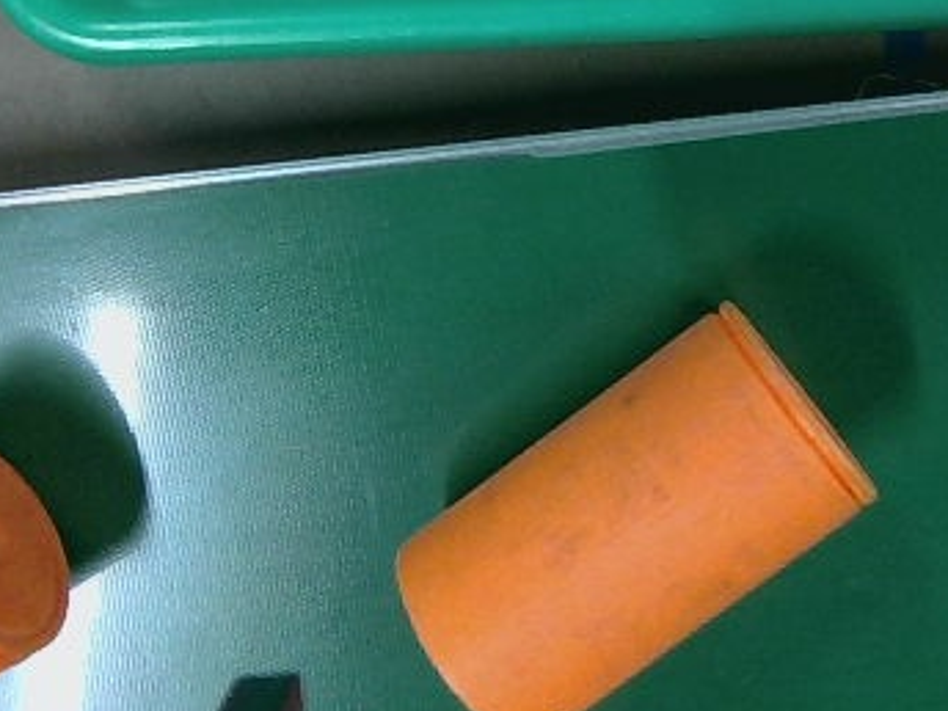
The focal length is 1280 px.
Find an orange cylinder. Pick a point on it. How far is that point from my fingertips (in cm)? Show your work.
Where the fingertips would meet: at (686, 695), depth ≈ 16.0 cm
Orange cylinder: at (701, 475), depth ≈ 23.0 cm
Forward = object depth - fingertip depth = 23.0 - 16.0 = 7.0 cm
Right of the fingertips ≈ 0.8 cm
Down from the fingertips ≈ -1.4 cm
Total distance = √(forward² + right² + down²) = √(7.0² + 0.8² + (-1.4)²) = 7.2 cm
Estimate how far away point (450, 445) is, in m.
0.262
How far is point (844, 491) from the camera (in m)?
0.230
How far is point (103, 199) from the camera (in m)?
0.251
